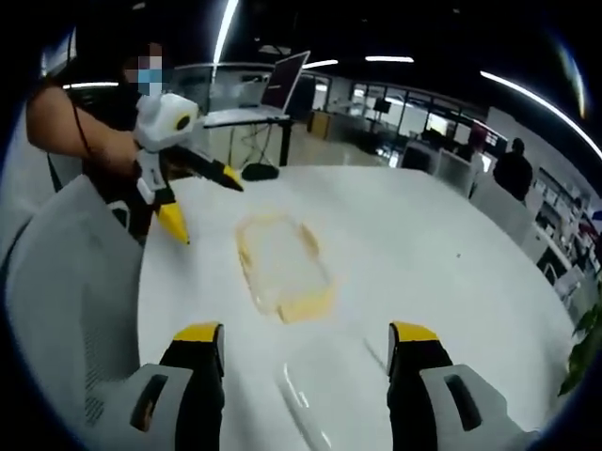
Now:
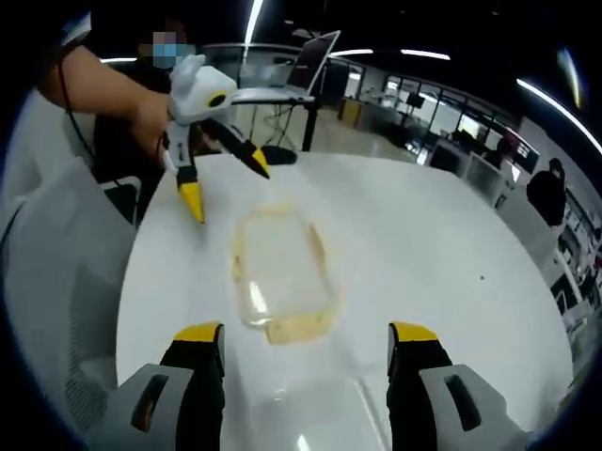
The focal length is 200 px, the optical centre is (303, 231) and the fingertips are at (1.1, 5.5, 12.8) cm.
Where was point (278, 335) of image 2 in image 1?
[289, 315]
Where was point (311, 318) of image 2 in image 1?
[313, 300]
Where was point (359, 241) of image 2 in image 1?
[345, 236]
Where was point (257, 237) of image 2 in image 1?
[257, 239]
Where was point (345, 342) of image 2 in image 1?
[346, 316]
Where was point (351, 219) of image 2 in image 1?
[335, 219]
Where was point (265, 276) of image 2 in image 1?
[269, 269]
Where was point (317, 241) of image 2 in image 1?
[310, 238]
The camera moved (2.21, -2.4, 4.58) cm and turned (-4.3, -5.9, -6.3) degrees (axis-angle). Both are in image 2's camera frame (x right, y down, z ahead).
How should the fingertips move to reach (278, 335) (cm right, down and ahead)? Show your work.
Match in image 1: (289, 315)
Lens distortion: too large to triangulate
Depth: about 17.8 cm
Right of the camera: about -2.5 cm
Down from the camera: about 10.4 cm
Offset = (right, down, depth) - fingertips = (-2.5, 10.4, 17.8) - (1.1, 5.5, 12.8) = (-3.6, 4.9, 5.0) cm
Is that point where the fingertips would close? no
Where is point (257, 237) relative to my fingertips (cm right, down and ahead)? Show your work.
Match in image 1: (257, 239)
Lens distortion: small
Corrected for the turn = (257, 239) rotated by (4.3, 5.9, 6.3) degrees = (278, 220)
Shift in x = 278 - 257 = 21 px
Pixels from centre = 278 - 303 = -25 px
Depth = (focal length * move right - pixels from centre * move ahead) / shift = (200 * 2.21 - (-25) * 4.58) / 21 = (442 - (-114.5)) / 21 = 556.5 / 21 = 26.5 cm
Right of the camera: about -6.3 cm
Down from the camera: about 0.8 cm
Offset = (right, down, depth) - fingertips = (-6.3, 0.8, 26.5) - (1.1, 5.5, 12.8) = (-7.4, -4.7, 13.7) cm
Is that point where the fingertips would close? no
